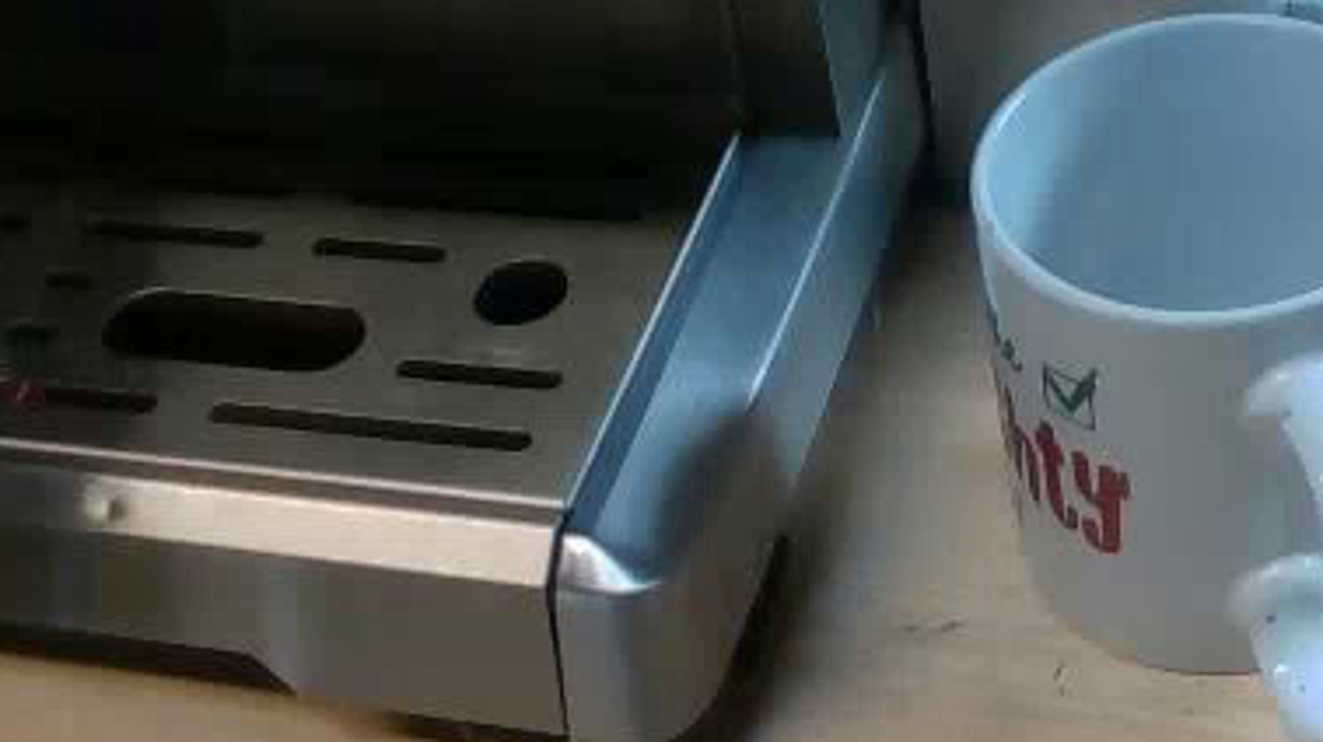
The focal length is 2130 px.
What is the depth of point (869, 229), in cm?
46.0
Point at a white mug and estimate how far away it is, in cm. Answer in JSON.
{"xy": [1216, 194], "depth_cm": 40.9}
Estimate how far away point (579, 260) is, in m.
0.426
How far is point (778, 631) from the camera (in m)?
0.429
